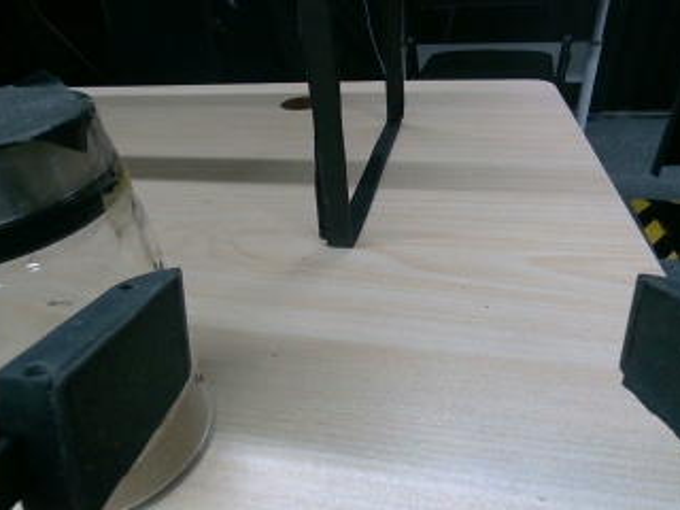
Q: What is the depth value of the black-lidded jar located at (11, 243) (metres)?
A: Close to 0.088 metres.
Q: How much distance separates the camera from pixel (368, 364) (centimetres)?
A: It's roughly 17.3 centimetres from the lens.
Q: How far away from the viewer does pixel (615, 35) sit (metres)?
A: Around 1.847 metres.
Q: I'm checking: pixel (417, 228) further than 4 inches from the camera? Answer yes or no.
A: yes
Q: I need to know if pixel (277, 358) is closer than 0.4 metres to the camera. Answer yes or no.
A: yes
